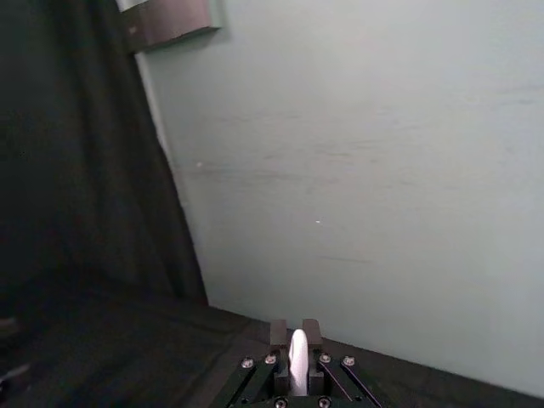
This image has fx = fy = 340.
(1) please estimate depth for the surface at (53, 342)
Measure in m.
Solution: roughly 0.565 m
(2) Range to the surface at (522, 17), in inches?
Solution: roughly 18.8 in
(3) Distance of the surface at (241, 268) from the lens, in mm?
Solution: roughly 962 mm
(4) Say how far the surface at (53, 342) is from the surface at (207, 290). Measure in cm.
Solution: roughly 54.2 cm
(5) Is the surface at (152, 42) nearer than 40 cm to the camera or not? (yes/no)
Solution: no
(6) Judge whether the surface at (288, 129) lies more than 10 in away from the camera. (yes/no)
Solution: yes
